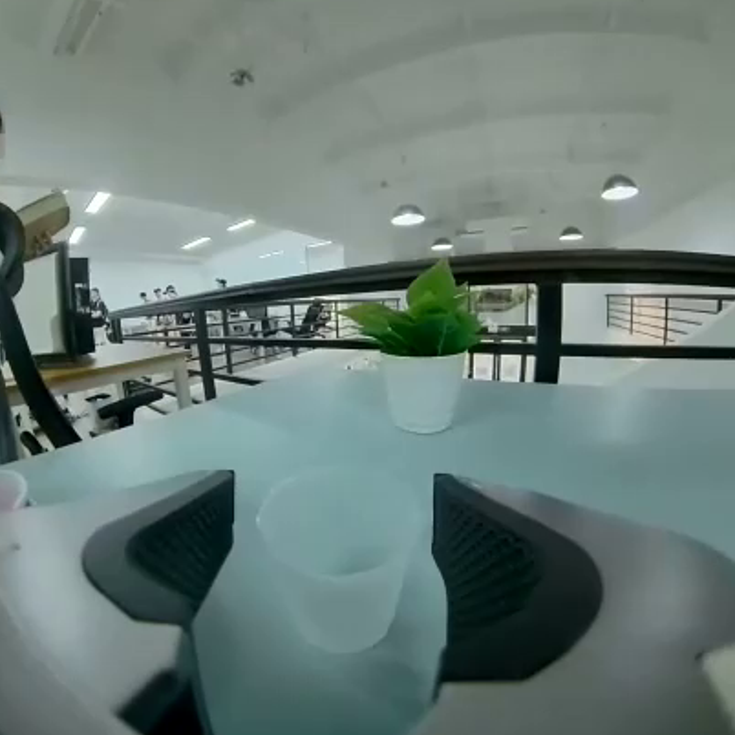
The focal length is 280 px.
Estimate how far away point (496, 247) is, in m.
5.332
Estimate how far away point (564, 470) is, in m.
0.216
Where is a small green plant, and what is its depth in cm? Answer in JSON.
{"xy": [436, 324], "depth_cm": 30.5}
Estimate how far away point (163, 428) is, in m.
0.378
